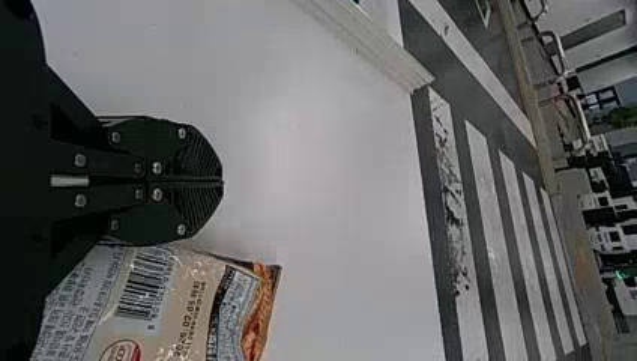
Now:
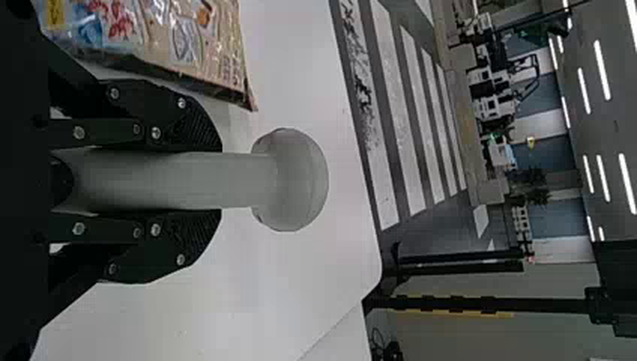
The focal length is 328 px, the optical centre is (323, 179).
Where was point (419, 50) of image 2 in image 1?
[520, 175]
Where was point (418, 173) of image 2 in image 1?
[519, 324]
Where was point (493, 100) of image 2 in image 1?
[616, 230]
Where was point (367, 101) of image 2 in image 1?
[458, 235]
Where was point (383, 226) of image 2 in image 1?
out of view
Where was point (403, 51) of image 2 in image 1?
[502, 178]
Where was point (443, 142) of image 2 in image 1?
[552, 279]
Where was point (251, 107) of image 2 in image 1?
out of view
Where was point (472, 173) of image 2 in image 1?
[594, 325]
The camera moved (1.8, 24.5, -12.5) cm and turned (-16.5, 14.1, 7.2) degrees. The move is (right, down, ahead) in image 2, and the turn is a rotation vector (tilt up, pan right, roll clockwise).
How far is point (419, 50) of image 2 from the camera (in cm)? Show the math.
Match in image 1: (520, 175)
Lens distortion: small
With the camera's turn undone = (520, 175) rotated by (16.5, -14.1, -7.2) degrees = (422, 64)
Parallax in y = 64 − 50 = 14 px
Pixels from centre = 64 − 179 = -115 px
Depth = (focal length × move down − pixels from centre × move ahead) / parallax = (328 × 24.5 − (-115) × (-12.5)) / 14 = (8036 − 1437.5) / 14 = 6598.5 / 14 = 471.3 cm
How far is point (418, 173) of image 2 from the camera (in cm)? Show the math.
Match in image 1: (519, 324)
Lens distortion: small
With the camera's turn undone = (519, 324) rotated by (16.5, -14.1, -7.2) degrees = (421, 196)
Parallax in y = 196 − 173 = 23 px
Pixels from centre = 196 − 179 = 17 px
Depth = (focal length × move down − pixels from centre × move ahead) / parallax = (328 × 24.5 − 17 × (-12.5)) / 23 = (8036 − (-212.5)) / 23 = 8248.5 / 23 = 358.6 cm
